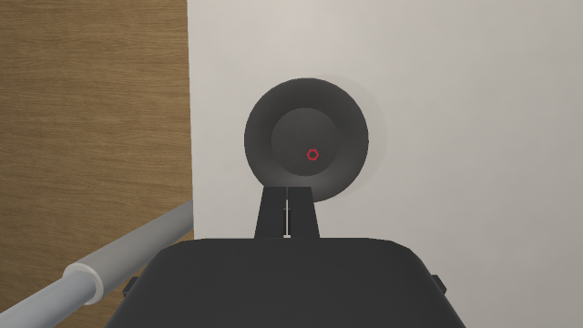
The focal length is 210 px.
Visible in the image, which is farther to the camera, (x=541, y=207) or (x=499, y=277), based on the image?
(x=499, y=277)

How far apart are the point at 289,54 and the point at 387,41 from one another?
0.136 meters

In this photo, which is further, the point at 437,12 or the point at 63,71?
the point at 63,71

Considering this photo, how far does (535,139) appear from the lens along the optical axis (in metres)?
0.282

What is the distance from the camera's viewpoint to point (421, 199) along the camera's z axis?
1.029 ft

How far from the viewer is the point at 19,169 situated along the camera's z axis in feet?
4.493

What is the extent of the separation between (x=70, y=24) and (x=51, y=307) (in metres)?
1.546

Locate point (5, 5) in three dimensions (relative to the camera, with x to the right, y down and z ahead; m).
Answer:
(-1.630, -0.904, 1.199)

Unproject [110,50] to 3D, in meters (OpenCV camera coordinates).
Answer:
(-0.992, -0.622, 1.157)

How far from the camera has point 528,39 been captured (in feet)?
0.870

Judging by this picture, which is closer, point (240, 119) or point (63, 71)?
point (240, 119)

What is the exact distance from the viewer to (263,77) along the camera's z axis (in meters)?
0.317

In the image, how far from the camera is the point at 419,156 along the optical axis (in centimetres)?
30.4

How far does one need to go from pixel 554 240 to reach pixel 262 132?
17.46 inches

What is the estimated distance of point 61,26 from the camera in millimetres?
1174

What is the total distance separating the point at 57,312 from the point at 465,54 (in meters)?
0.721

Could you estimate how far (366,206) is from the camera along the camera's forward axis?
1.070 ft
